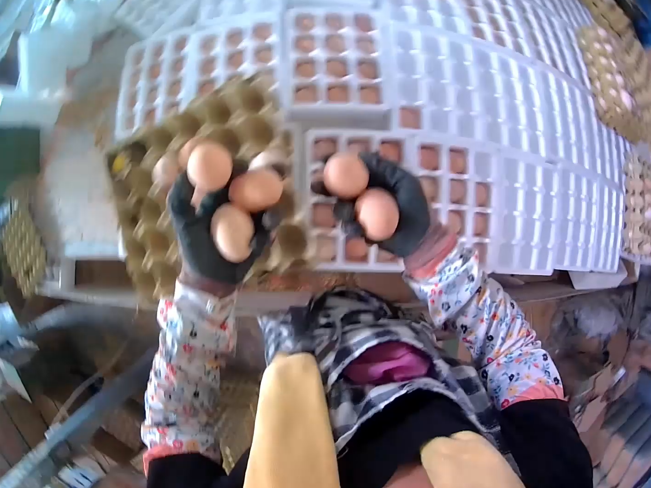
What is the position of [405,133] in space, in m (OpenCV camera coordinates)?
(0.143, -0.195, 0.461)

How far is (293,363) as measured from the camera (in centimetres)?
24.9

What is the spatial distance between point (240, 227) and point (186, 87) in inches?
15.45

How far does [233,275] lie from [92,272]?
84.5 cm

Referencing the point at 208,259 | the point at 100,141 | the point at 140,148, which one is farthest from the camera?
the point at 100,141

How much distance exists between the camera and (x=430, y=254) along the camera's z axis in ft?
0.90

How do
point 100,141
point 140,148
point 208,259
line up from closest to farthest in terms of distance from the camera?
point 208,259 → point 140,148 → point 100,141

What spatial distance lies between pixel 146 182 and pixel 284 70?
313 mm

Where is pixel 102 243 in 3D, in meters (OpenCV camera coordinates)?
(-0.567, -0.003, 0.561)

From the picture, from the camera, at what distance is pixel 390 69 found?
1.459 feet

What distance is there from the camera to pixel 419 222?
263 millimetres

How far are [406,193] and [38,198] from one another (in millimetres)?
998

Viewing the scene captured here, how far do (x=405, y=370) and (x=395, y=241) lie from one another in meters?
0.13

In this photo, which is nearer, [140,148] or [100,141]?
[140,148]

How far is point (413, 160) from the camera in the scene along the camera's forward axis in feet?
1.52

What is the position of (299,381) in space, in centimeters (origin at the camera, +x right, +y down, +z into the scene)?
(-2.1, 12.1, 22.9)

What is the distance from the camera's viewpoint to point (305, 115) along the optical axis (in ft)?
1.51

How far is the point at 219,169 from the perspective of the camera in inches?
8.74

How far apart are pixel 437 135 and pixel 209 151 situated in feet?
1.35

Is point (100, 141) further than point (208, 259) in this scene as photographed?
Yes

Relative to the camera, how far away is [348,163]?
25.0 centimetres

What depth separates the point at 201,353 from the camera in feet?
0.85
